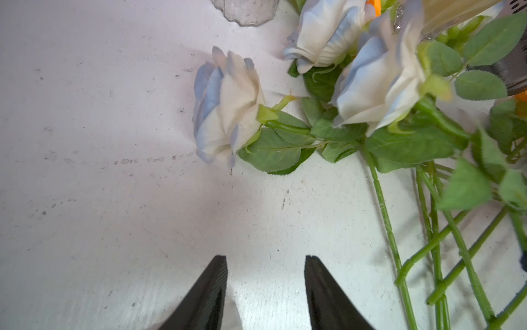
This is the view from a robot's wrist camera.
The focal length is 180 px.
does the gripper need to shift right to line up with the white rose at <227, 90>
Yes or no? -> No
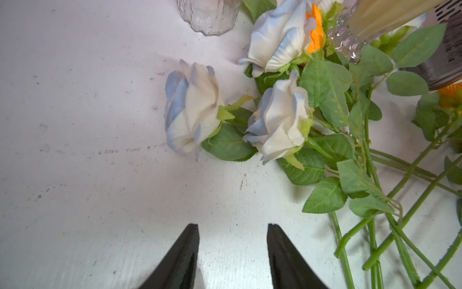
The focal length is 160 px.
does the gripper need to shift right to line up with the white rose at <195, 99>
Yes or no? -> No
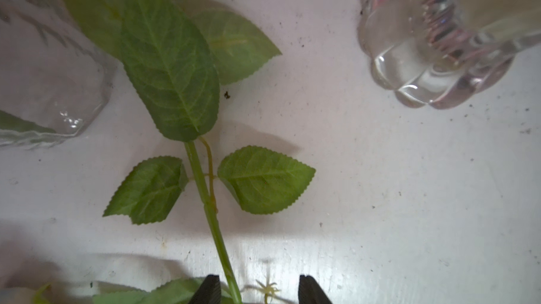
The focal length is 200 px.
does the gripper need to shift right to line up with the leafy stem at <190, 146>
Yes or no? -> No
